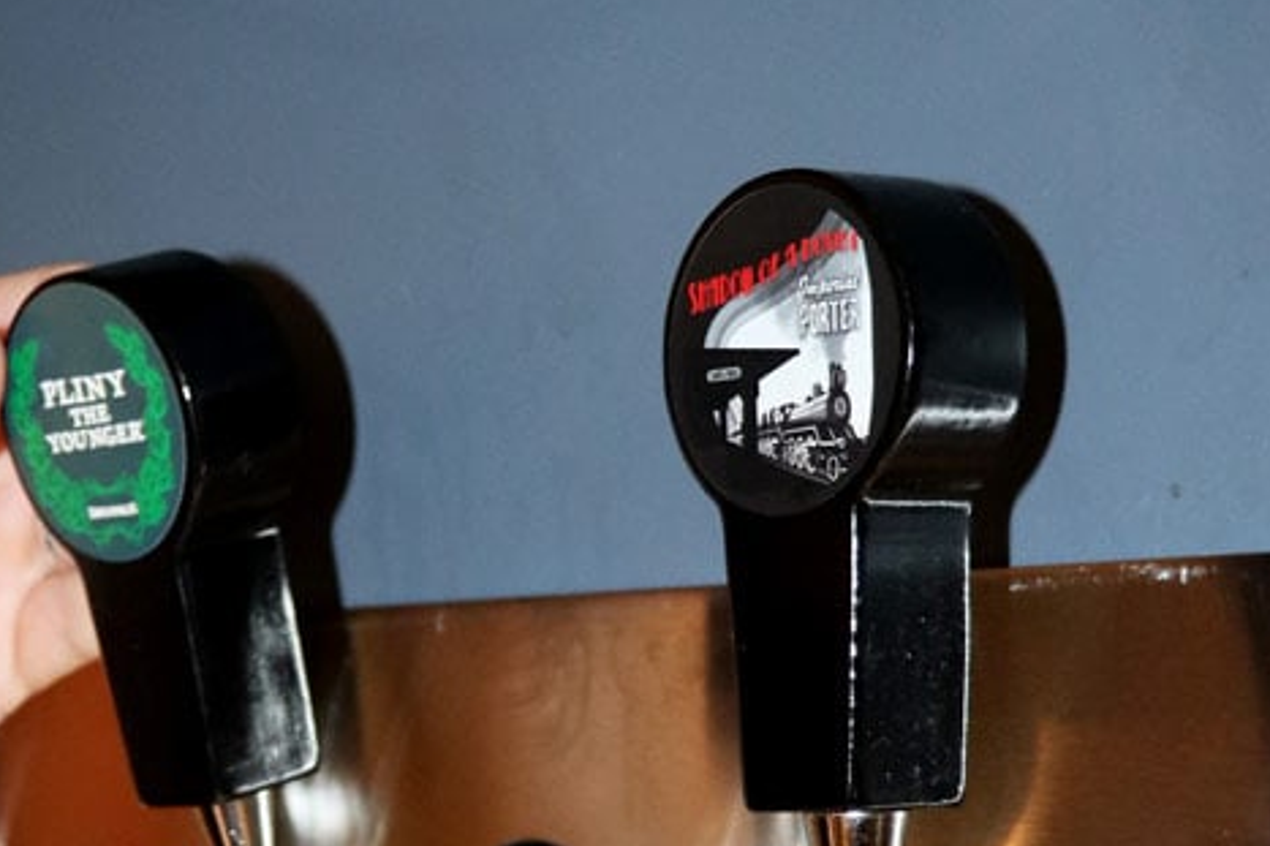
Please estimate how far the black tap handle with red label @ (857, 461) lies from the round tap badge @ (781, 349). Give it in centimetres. 3.1
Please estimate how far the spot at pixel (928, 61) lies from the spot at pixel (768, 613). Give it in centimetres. 16.6
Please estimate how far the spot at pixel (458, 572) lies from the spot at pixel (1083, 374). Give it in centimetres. 21.3
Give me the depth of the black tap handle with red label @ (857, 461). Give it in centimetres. 85.6
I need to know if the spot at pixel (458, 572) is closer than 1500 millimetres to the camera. Yep
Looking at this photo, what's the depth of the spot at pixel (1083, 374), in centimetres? 94.9
